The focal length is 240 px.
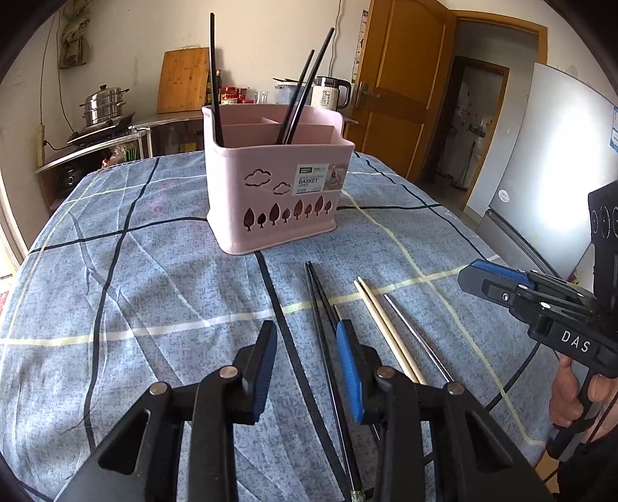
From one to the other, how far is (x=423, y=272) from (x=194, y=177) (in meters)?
0.379

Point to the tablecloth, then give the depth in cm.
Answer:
(135, 290), 17.4 cm

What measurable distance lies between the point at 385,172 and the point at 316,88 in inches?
34.16

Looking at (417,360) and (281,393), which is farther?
(417,360)

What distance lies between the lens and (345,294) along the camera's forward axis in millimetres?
215

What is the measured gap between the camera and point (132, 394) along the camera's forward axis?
0.112 m

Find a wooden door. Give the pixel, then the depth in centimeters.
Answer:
(402, 85), 113.2 centimeters

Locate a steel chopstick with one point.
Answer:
[417,336]

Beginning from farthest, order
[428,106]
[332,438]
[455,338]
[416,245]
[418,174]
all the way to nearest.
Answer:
[418,174] → [428,106] → [416,245] → [455,338] → [332,438]

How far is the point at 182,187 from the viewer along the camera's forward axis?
12.68 inches

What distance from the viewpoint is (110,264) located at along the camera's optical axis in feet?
0.623

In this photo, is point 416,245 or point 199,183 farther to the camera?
point 199,183

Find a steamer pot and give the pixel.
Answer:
[103,104]

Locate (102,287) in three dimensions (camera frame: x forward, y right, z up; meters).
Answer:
(0.168, -0.197, -0.021)

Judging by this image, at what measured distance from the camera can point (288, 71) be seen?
3.837 feet

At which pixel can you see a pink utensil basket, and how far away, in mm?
[270, 193], 215 mm

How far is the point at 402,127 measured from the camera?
4.514 ft

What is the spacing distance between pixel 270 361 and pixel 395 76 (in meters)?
1.690

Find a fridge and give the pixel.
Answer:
(549, 166)

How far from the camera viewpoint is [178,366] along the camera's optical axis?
138 millimetres

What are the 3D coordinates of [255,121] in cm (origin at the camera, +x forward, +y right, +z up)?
(23.5, -5.7, 16.7)

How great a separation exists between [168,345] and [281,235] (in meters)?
0.160

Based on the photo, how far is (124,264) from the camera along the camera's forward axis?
0.194m
